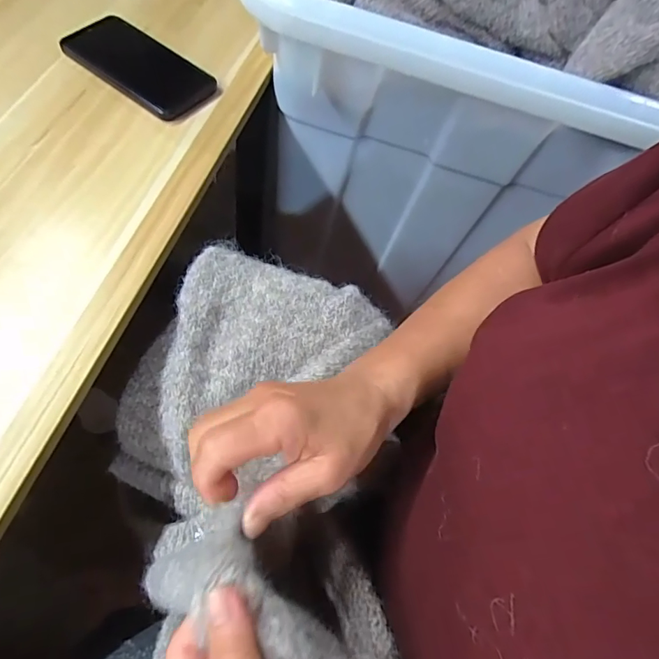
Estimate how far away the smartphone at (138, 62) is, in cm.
48.1
